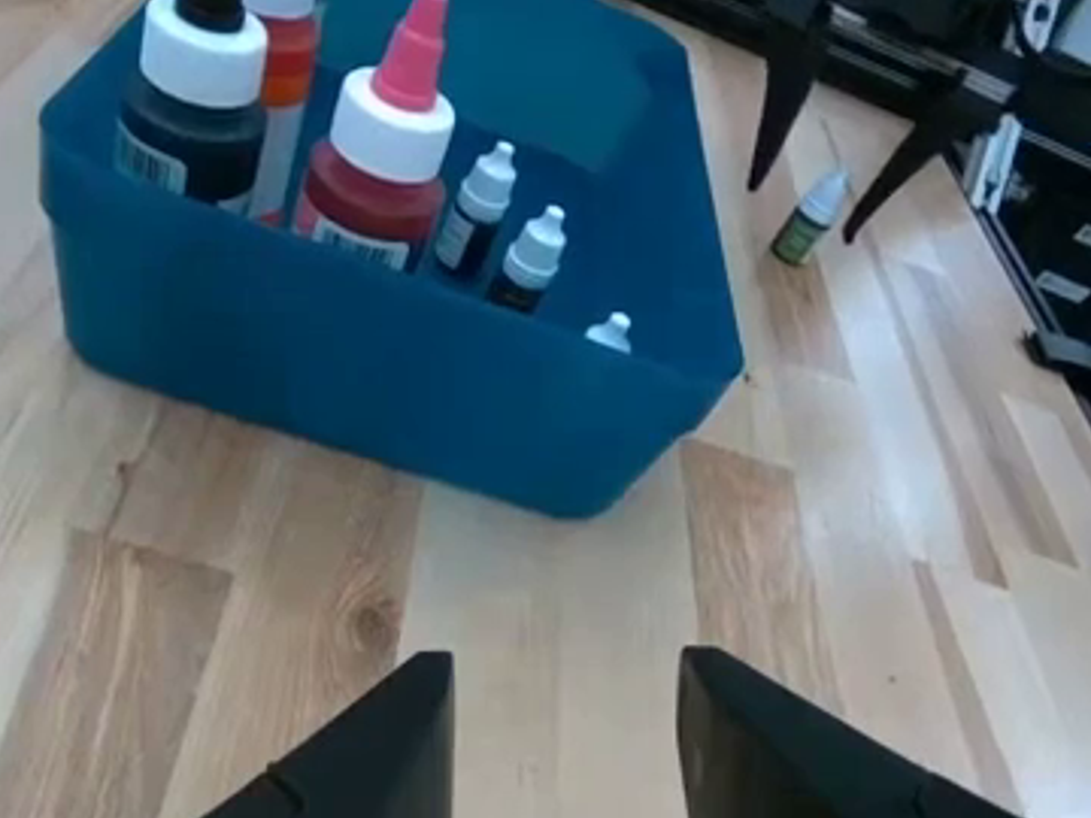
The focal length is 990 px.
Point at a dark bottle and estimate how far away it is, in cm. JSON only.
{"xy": [192, 104], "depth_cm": 22.6}
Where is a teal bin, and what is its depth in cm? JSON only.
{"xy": [353, 352], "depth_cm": 26.0}
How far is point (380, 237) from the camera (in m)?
0.24
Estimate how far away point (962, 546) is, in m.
0.37
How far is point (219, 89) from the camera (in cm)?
22.5
